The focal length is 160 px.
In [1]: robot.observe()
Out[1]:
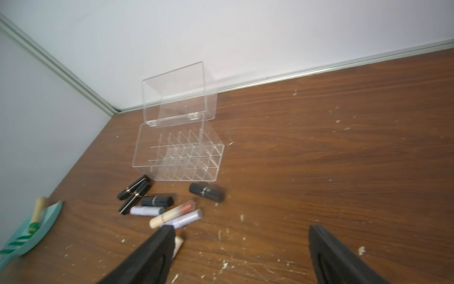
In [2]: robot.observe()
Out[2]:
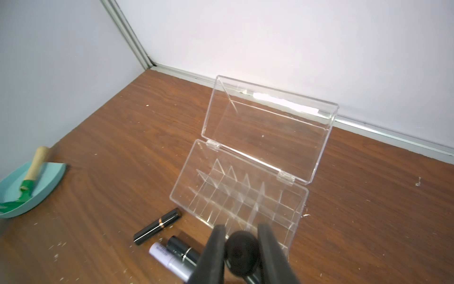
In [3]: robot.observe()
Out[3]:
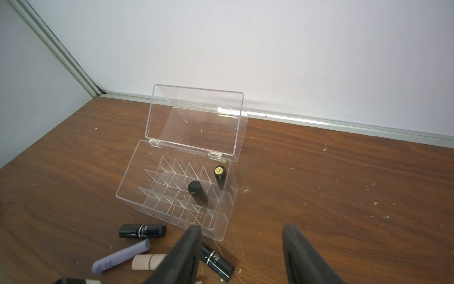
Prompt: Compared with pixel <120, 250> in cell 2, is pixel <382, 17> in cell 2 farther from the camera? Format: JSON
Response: {"result": false}

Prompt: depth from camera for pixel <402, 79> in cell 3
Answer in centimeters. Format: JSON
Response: {"result_cm": 29.0}

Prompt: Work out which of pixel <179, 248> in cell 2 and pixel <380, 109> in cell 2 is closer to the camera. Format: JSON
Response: {"result": "pixel <179, 248> in cell 2"}

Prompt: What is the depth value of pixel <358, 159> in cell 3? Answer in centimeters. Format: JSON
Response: {"result_cm": 34.3}

